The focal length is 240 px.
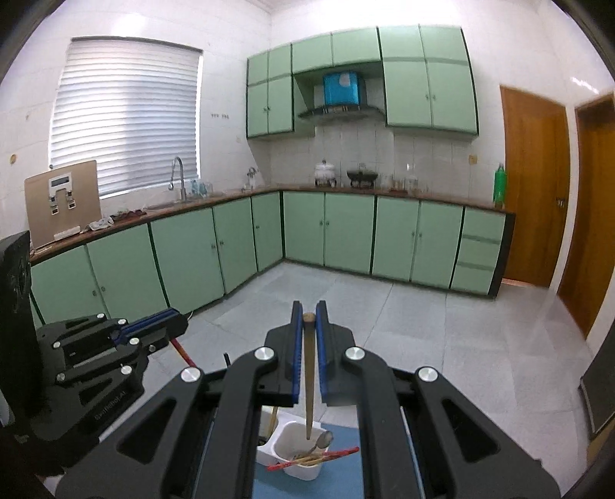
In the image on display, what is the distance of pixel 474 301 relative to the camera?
1552mm

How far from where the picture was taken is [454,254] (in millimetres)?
1594

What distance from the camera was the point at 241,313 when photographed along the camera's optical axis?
62.37 inches

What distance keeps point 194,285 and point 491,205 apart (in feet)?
7.464

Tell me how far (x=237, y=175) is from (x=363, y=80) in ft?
5.428

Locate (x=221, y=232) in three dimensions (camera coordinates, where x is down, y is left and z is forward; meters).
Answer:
(-0.140, 0.637, 1.641)

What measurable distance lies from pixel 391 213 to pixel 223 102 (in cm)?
196.7

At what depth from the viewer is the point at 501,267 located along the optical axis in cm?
139.7

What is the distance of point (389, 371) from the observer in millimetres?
68

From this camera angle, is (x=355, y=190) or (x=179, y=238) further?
(x=355, y=190)

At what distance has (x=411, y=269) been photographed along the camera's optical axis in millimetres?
1826

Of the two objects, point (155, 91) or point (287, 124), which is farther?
point (287, 124)

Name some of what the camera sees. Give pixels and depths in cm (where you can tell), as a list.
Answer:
- metal spoon [323, 441]: 24.6 cm
- plain wooden utensil [308, 368]

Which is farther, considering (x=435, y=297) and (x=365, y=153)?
(x=365, y=153)

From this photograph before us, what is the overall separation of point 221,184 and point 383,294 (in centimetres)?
184.4

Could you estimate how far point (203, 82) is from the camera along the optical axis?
5.484ft

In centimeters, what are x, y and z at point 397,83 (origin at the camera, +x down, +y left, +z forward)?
(-135.2, -71.0, 144.2)

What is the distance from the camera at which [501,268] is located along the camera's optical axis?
1.399m
